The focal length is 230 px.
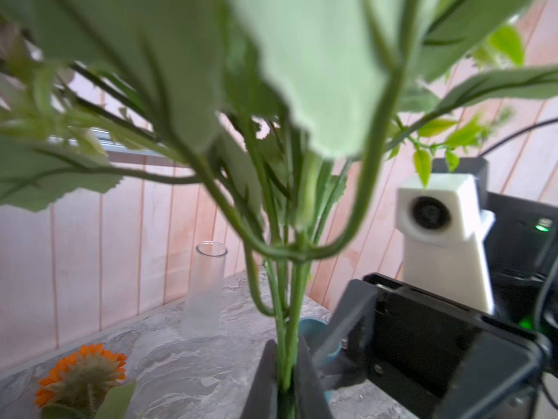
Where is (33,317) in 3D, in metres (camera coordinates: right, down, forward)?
(-0.438, 0.179, 0.422)

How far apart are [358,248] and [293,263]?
0.756 metres

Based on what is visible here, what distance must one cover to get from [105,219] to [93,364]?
0.239 m

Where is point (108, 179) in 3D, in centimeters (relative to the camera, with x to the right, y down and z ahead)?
(-5.9, -1.0, 8.3)

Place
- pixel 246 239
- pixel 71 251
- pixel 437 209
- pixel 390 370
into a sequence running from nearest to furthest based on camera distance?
1. pixel 246 239
2. pixel 437 209
3. pixel 390 370
4. pixel 71 251

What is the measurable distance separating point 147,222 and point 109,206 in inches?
3.32

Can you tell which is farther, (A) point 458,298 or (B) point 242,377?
(B) point 242,377

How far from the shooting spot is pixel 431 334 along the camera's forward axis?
13.3 cm

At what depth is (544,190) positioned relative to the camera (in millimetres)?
521

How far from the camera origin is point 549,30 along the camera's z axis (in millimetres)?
503

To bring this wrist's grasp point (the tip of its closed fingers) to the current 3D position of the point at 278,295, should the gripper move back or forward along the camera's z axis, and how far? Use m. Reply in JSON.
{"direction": "back", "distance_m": 0.020}

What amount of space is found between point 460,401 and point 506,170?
68.2 cm

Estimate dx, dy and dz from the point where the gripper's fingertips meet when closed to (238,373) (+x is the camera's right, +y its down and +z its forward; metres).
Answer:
(-0.086, 0.264, 0.388)

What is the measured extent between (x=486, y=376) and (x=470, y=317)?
0.035 meters

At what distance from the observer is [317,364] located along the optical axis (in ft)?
0.416

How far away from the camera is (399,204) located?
0.138 m

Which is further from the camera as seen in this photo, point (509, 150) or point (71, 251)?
point (509, 150)

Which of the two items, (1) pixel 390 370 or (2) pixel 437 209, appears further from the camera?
(1) pixel 390 370

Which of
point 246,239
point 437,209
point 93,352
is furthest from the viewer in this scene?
point 93,352

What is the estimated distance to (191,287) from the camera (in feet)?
1.684

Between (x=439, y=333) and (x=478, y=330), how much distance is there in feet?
0.063

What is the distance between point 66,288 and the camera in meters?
0.451

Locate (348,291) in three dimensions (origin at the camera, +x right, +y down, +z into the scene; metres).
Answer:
(0.048, 0.053, 0.160)

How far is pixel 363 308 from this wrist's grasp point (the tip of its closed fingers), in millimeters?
77

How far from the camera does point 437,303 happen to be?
13.9 cm

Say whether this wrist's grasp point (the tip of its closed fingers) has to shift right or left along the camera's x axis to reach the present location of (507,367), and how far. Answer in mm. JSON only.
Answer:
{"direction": "right", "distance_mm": 99}

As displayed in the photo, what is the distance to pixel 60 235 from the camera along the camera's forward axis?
1.388 feet
